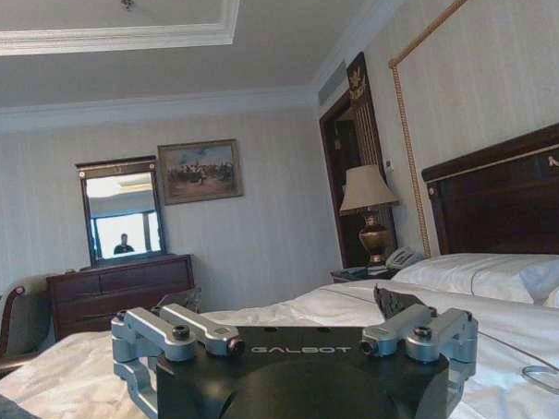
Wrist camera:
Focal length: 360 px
the spot at pixel column 495, row 113 distance from lens: 1.7 m.
closer: the spot at pixel column 15, row 208 or the black headboard at column 502, row 205: The black headboard at column 502, row 205.
lens-to-spot at pixel column 117, row 124 distance: 3.5 m.
larger camera distance the spot at pixel column 205, row 112 or the spot at pixel column 83, row 47: The spot at pixel column 205, row 112.
range to the spot at pixel column 145, row 235: 3.5 m.
depth of the spot at pixel column 233, row 175: 3.7 m.
